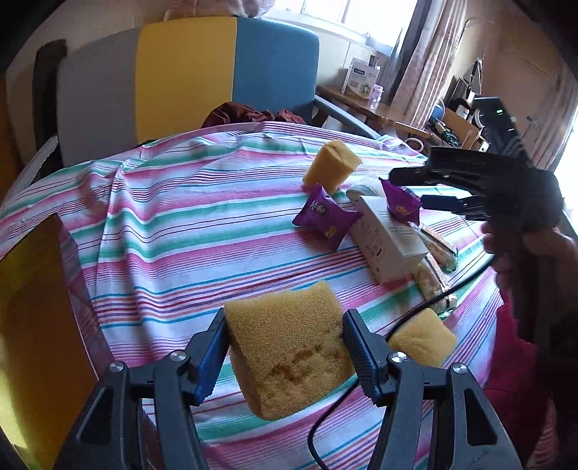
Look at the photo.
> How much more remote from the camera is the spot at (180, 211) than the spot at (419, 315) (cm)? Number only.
6.9
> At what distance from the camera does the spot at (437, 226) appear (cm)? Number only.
35.8
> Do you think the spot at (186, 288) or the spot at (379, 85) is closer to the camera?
spot at (186, 288)
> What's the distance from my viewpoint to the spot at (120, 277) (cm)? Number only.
16.8
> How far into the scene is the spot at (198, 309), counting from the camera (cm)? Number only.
17.1
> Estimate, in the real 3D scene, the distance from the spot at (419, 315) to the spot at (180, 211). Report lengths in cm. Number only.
28.3
